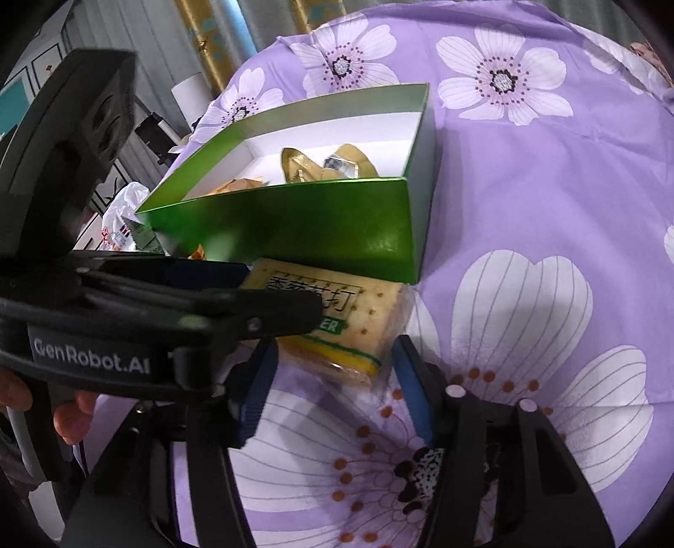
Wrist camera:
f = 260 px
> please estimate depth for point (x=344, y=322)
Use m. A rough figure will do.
0.12
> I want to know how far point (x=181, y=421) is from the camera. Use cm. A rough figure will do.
6
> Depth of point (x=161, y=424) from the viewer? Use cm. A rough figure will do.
6
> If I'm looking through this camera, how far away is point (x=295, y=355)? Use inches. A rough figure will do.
5
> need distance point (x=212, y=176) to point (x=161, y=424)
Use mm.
303
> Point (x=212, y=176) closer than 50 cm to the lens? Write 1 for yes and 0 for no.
1
